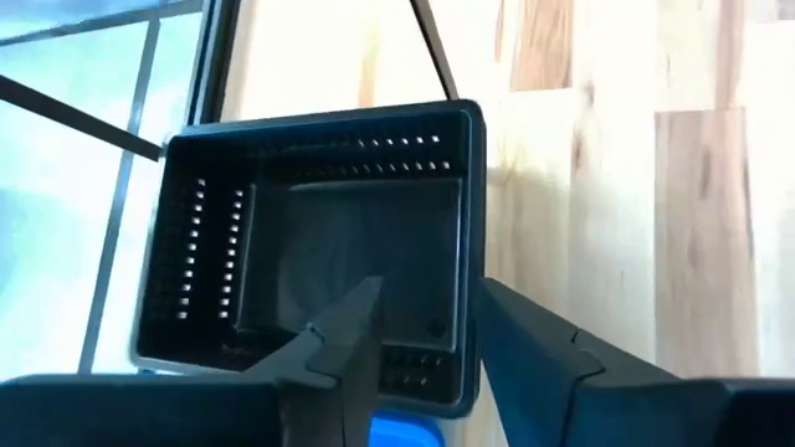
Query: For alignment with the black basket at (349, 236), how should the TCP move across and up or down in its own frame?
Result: You'd move 1.6 inches left and 1.3 inches down.
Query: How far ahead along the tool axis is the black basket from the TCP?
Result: Something like 5.1 inches.
